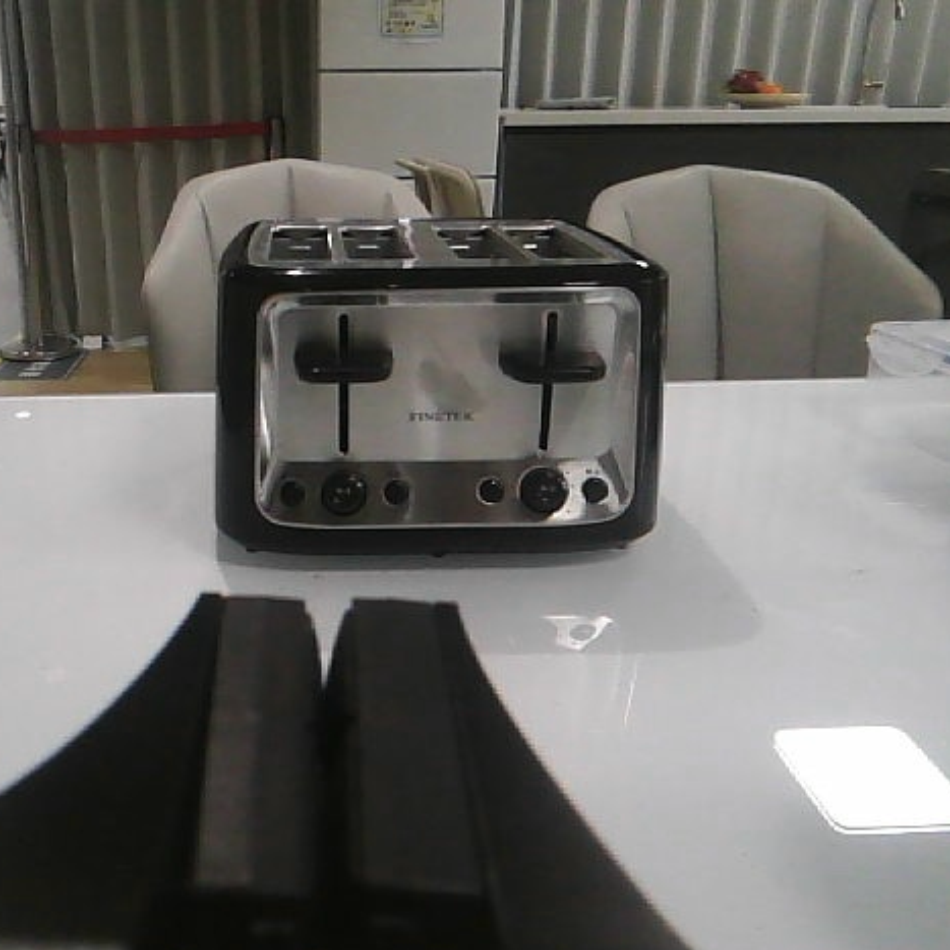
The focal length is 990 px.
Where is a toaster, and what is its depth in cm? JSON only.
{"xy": [434, 381], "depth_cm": 56.2}
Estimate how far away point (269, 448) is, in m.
0.573
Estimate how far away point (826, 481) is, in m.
0.724
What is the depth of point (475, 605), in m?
0.548
